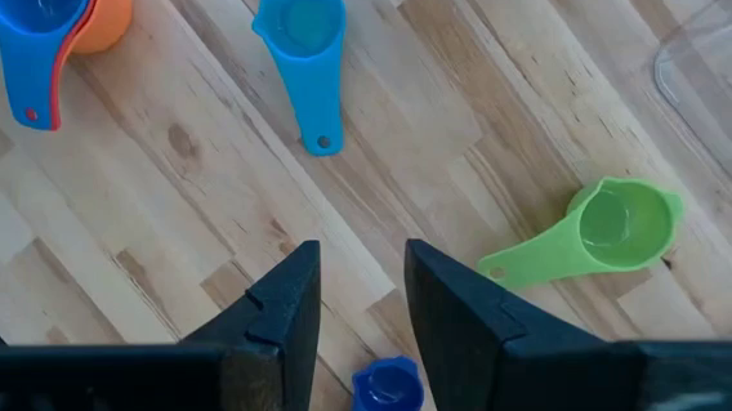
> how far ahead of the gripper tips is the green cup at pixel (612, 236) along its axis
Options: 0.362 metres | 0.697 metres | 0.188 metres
0.188 metres
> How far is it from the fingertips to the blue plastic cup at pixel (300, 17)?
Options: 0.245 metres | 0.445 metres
0.245 metres
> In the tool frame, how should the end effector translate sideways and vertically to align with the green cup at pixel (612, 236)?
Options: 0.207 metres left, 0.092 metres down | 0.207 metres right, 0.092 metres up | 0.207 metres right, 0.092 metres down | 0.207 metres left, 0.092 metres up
0.207 metres right, 0.092 metres down
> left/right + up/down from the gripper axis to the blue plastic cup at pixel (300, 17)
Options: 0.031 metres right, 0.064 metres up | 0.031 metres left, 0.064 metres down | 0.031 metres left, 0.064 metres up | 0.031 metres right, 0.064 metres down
0.031 metres left, 0.064 metres up
